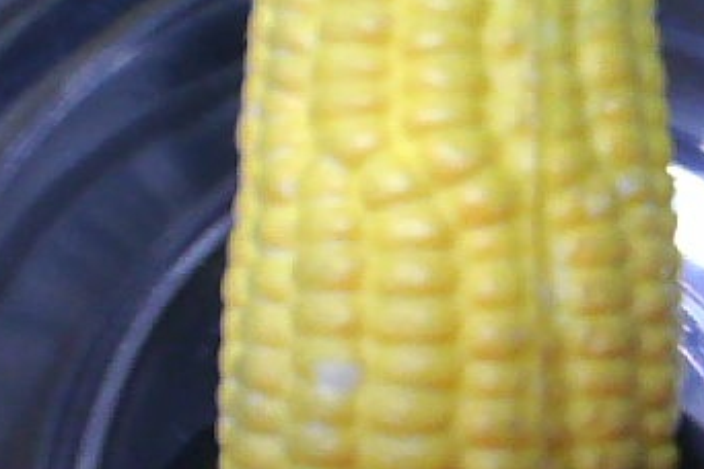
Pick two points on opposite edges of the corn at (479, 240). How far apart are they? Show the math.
True size: about 4.1 cm
Edge pixels: (231, 240), (672, 240)
Apparent size = 672 - 231 = 441 px
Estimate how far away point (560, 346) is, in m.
0.088
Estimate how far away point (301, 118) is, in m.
0.090
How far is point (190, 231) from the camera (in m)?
0.228
